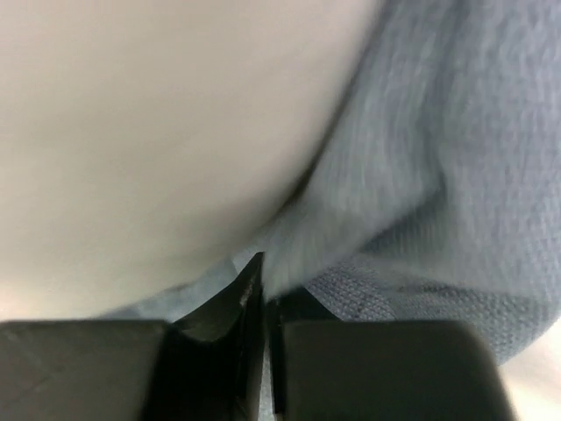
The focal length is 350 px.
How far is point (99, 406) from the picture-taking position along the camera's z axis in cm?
2.9

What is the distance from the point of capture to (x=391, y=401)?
2.9cm

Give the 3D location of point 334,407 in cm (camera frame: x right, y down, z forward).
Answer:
(0.4, 1.7, 2.9)

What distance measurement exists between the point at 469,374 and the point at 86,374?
0.114 ft

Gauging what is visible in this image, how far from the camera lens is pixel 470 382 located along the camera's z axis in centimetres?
3.0

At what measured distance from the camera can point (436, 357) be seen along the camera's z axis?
0.104 ft

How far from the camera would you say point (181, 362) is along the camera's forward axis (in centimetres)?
3.6

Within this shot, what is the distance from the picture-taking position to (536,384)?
170 millimetres

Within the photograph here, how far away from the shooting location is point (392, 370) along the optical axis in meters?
0.031

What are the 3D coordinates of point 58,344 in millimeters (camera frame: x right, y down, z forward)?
(-22, 13, 33)

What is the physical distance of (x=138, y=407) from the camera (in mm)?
29

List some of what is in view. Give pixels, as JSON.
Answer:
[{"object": "pillow", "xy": [149, 132]}, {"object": "pillowcase", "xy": [438, 174]}]

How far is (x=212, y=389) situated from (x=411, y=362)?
0.033 meters
